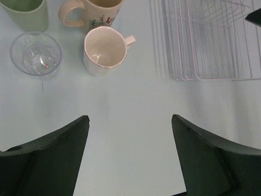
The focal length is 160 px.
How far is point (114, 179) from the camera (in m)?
0.397
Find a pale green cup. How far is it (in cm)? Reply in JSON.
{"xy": [24, 13], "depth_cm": 27.3}
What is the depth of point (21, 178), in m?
0.060
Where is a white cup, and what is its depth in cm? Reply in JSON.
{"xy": [104, 50], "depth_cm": 39.2}
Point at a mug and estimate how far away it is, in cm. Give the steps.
Location: (98, 11)
Edges: (58, 17), (115, 17)
Apparent size = 115 − 58 = 57 px
Physical size ≈ 11.0 cm
Distance from the camera = focal length × physical size / apparent size = 160 × 11.0 / 57 = 30.9 cm
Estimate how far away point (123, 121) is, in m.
0.418
